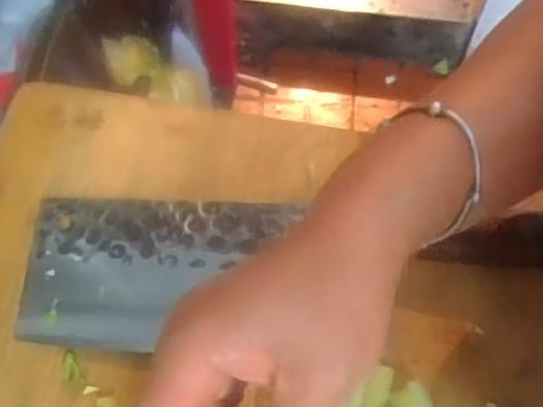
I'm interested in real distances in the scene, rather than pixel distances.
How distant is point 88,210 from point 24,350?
83 millimetres

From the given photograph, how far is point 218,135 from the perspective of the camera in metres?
0.409

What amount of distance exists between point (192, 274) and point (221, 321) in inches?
5.46

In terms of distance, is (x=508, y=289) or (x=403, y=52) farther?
(x=403, y=52)

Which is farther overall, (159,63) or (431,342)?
(159,63)

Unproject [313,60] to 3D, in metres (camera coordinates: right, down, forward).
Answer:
(0.090, -0.304, 1.407)

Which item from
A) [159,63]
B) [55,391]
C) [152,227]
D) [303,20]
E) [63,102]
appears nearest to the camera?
[55,391]

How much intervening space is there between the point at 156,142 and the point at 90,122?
44 millimetres

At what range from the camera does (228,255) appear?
365mm

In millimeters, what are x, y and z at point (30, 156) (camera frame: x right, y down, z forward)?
(-144, -28, 401)

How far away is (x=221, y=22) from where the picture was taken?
4.438 ft

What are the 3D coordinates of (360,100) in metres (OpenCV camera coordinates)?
(0.188, -0.217, 1.390)

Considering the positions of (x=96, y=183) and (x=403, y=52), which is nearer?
(x=96, y=183)

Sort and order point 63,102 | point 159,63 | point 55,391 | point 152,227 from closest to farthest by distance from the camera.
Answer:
point 55,391
point 152,227
point 63,102
point 159,63

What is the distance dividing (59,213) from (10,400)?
0.340ft

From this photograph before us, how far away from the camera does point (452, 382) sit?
13.55 inches

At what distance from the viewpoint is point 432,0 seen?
4.396 ft

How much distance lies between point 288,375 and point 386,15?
48.01 inches

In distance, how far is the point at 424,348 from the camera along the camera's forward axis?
0.352 m

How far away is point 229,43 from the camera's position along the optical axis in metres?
1.374

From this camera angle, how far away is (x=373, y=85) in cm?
143.7

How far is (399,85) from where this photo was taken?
142.2cm

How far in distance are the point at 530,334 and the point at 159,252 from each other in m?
0.208
